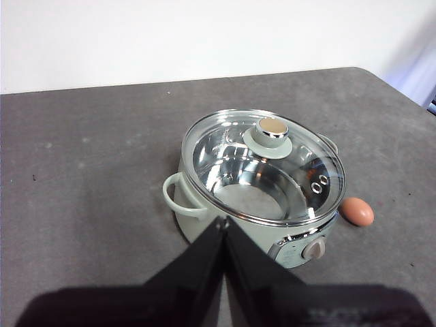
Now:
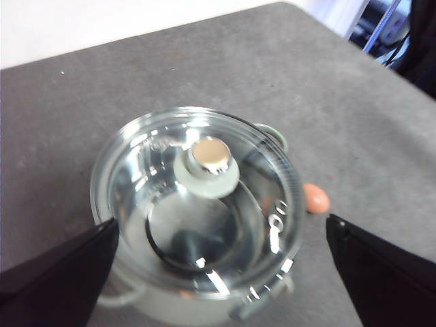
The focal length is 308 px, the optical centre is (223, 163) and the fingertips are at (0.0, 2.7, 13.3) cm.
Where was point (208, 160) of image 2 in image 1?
[269, 130]
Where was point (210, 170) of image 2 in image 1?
[269, 134]
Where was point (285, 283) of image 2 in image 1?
[318, 242]
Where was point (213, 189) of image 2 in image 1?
[270, 152]
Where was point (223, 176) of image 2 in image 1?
[278, 145]
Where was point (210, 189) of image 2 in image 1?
[267, 152]
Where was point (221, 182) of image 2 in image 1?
[276, 150]
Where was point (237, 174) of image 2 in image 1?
[289, 149]
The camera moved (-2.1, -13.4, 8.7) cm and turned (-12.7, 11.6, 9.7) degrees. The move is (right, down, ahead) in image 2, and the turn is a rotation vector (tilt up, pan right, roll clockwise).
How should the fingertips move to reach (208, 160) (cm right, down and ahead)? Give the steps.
Same point in image 1: (269, 130)
Lens distortion: small
With the camera's turn undone = (269, 130) rotated by (12.7, -11.6, -9.7) degrees = (195, 56)
Disparity in y = 56 − 160 = -104 px
Pixels from centre = 56 − 163 = -107 px
Depth = (focal length × move down − pixels from centre × move ahead) ÷ disparity = (308 × (-13.4) − (-107) × 8.7) ÷ (-104) = (-4127.2 − (-930.9)) ÷ (-104) = -3196.3 ÷ (-104) = 30.7 cm
Right of the camera = (x − centre x) × depth ÷ focal length = (208 − 223) × 30.7 ÷ 308 = -1.5 cm
Down from the camera = (y − centre y) × depth ÷ focal length = (160 − 163) × 30.7 ÷ 308 = -0.3 cm
Offset = (right, down, depth) − fingertips = (-1.5, -0.3, 30.7) − (0.0, 2.7, 13.3) = (-1.5, -3.0, 17.4) cm
Is that point where the fingertips would close? no
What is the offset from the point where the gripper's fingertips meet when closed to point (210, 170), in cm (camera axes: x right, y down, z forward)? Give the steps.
Same point in image 1: (269, 134)
Lens distortion: small
With the camera's turn undone = (269, 134) rotated by (12.7, -11.6, -9.7) degrees = (195, 61)
Disparity in y = 61 − 170 = -109 px
Pixels from centre = 61 − 163 = -102 px
Depth = (focal length × move down − pixels from centre × move ahead) ÷ disparity = (308 × (-13.4) − (-102) × 8.7) ÷ (-109) = (-4127.2 − (-887.4)) ÷ (-109) = -3239.8 ÷ (-109) = 29.7 cm
Right of the camera = (x − centre x) × depth ÷ focal length = (210 − 223) × 29.7 ÷ 308 = -1.3 cm
Down from the camera = (y − centre y) × depth ÷ focal length = (170 − 163) × 29.7 ÷ 308 = 0.7 cm
Offset = (right, down, depth) − fingertips = (-1.3, 0.7, 29.7) − (0.0, 2.7, 13.3) = (-1.3, -2.0, 16.4) cm
Is that point where the fingertips would close? no
